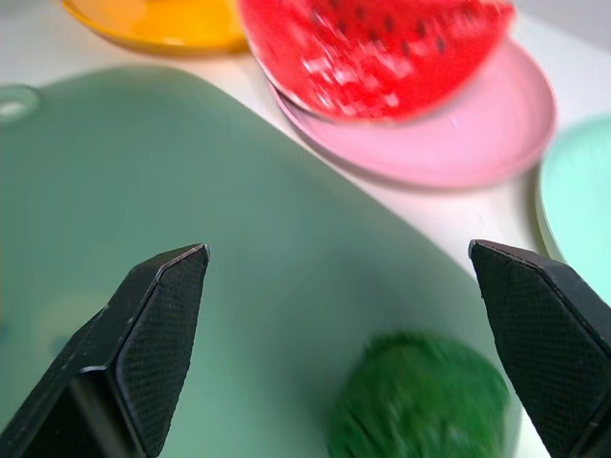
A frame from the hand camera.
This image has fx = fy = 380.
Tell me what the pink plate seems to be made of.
It seems to be made of plastic.
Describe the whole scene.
A robot gripper's two dark fingers reach over a white surface with a large flat green piece on it. A bumpy green object sits between the fingers near the bottom, and colored plates are set out toward the top and right. A shiny red watermelon slice rests on one of the plates.
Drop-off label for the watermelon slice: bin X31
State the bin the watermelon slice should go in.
Bin X31
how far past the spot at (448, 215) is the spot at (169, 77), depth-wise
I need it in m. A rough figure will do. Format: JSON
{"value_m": 0.04}
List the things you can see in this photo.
A fake-looking watermelon slice, several colored plates, a green mat or board, a bumpy green object and two dark gripper fingers are in view.
